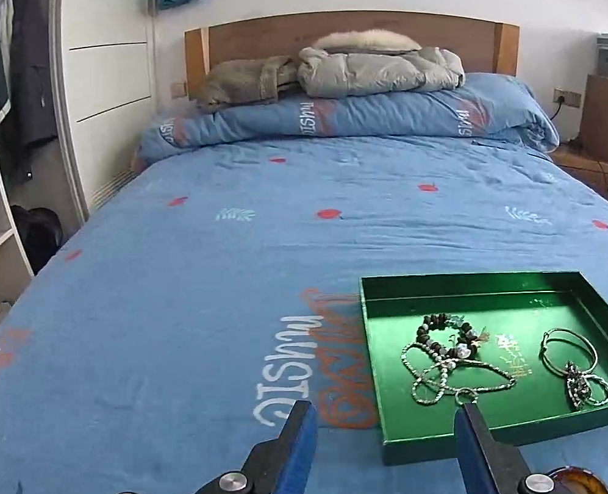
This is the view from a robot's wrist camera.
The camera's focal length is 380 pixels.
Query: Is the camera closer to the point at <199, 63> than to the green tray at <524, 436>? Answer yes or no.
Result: No.
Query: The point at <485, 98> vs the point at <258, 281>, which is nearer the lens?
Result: The point at <258, 281>.
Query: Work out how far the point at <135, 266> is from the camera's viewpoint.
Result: Approx. 599 mm.
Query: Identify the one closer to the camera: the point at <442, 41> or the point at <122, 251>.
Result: The point at <122, 251>.
